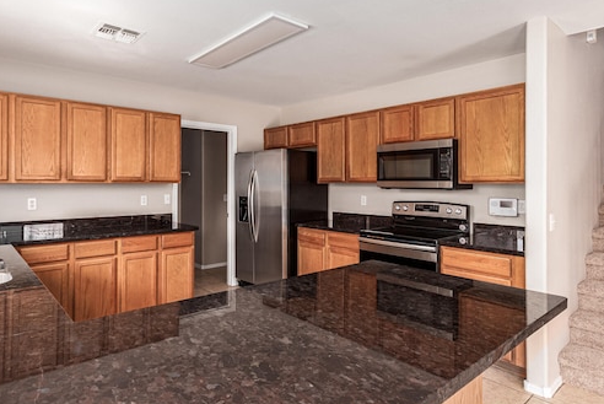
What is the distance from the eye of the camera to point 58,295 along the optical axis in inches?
120

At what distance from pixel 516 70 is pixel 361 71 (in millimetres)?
1286

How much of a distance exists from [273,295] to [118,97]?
11.2 ft

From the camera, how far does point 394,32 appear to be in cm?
281

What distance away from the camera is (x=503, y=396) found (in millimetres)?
2692

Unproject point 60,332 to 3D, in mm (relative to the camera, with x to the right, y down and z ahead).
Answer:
(-654, 351, 1047)

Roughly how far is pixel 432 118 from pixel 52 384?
3427mm

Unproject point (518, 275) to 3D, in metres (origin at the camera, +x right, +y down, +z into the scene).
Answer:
(1.48, 0.50, 2.83)

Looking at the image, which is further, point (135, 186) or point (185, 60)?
point (135, 186)

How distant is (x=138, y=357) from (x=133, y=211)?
350 centimetres

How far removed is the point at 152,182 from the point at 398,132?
8.21 ft

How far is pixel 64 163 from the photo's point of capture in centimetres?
334

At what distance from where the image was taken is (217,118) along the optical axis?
4.81 meters

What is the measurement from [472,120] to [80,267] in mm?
3401

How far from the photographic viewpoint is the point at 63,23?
2.50 m

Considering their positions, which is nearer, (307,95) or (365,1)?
(365,1)

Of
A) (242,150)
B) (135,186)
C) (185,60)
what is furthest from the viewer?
(242,150)

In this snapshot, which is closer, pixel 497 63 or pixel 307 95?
pixel 497 63

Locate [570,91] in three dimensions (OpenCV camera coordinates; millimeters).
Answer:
(1905, -793, 2916)

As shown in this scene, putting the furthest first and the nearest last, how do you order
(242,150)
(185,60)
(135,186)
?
(242,150), (135,186), (185,60)

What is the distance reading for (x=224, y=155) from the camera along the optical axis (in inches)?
234

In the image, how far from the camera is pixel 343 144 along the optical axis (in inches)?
170

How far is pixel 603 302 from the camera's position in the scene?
3145 millimetres
